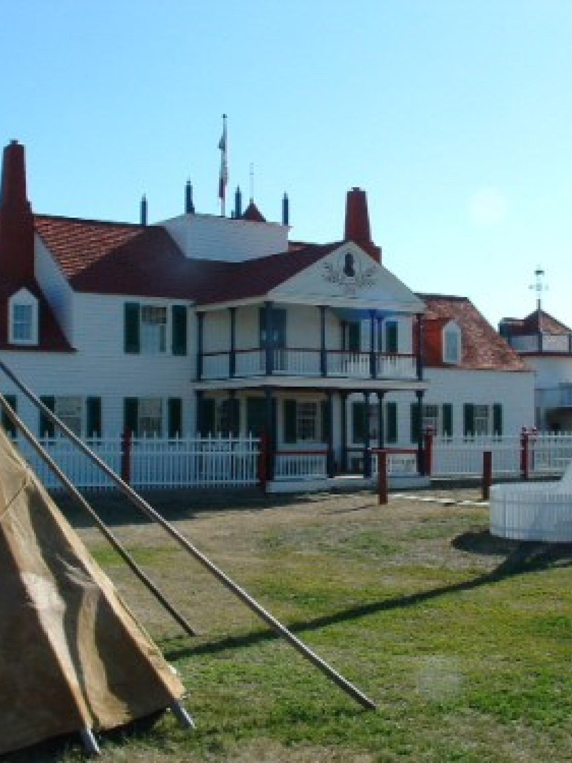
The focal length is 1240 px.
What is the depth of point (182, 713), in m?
8.31
